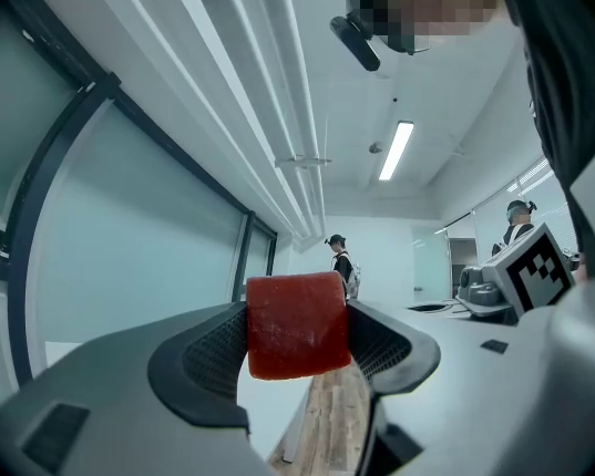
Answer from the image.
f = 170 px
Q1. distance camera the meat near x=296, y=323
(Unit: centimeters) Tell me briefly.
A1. The camera is separated from the meat near x=296, y=323 by 10.9 centimeters.

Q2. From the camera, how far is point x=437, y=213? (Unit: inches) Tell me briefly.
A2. Point x=437, y=213 appears at a camera distance of 129.8 inches.

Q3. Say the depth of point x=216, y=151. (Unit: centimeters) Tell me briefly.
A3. The range from the camera to point x=216, y=151 is 83.8 centimeters.

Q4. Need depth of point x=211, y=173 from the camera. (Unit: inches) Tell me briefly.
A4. The camera is separated from point x=211, y=173 by 42.6 inches.

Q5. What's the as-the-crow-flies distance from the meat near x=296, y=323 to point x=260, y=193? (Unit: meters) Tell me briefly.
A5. The distance separating the meat near x=296, y=323 and point x=260, y=193 is roughly 1.422 meters.

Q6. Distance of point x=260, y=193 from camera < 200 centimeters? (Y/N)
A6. Y

